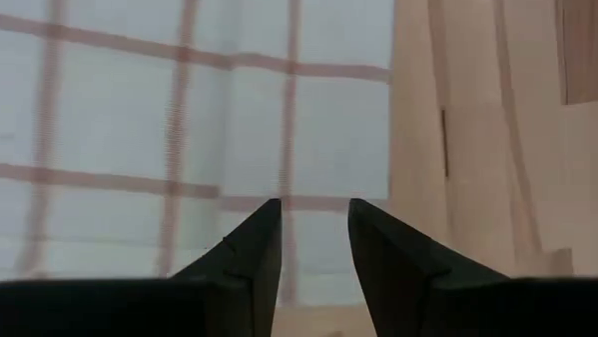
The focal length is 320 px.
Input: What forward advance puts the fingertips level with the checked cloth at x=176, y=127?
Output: approx. 6.3cm
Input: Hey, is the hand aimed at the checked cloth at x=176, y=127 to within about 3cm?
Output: nope
